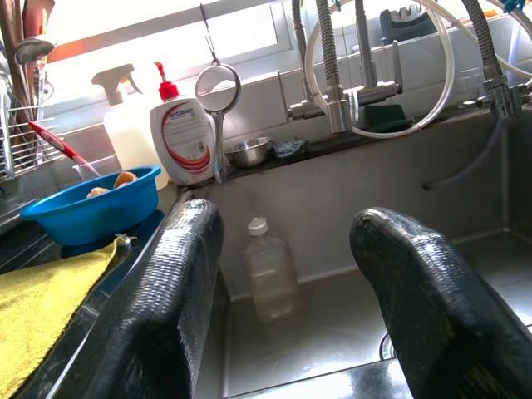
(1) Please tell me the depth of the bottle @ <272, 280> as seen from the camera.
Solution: Close to 522 mm.
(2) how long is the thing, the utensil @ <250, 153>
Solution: Looks like 75 mm.
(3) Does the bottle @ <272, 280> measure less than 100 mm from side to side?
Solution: yes
